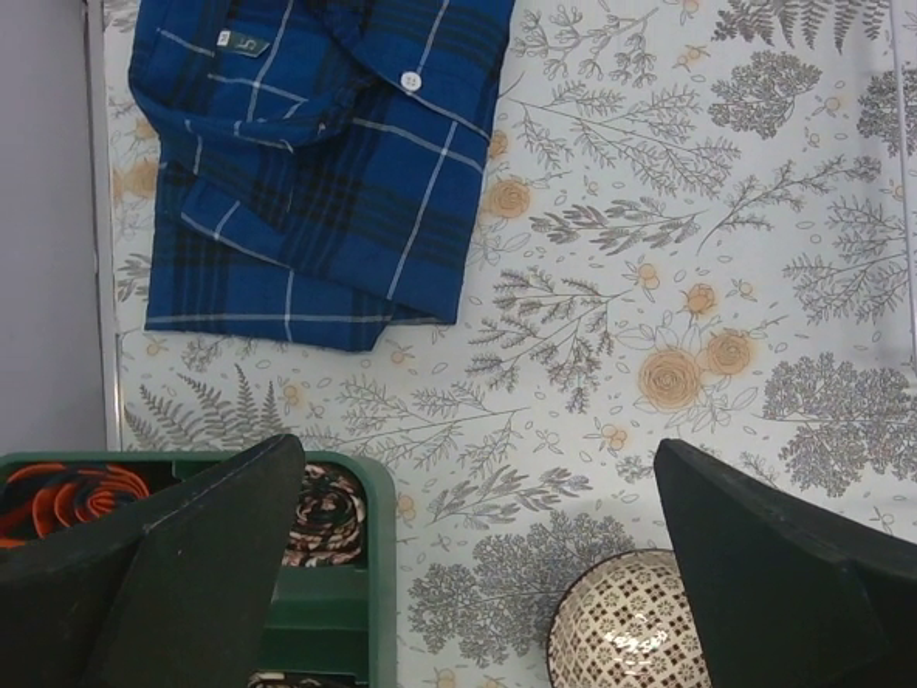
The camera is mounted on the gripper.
<question>How far apart are the jaw tips and the brown lattice-patterned bowl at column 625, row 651 (centimetres)? Number only.</question>
<answer>24.5</answer>
<question>How far apart are the jaw tips and the blue plaid cloth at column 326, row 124 (centimetres)? Number only.</question>
<answer>29.9</answer>
<question>How far apart are the jaw tips and the green compartment tray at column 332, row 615 (centimetres)? Number only.</question>
<answer>30.7</answer>
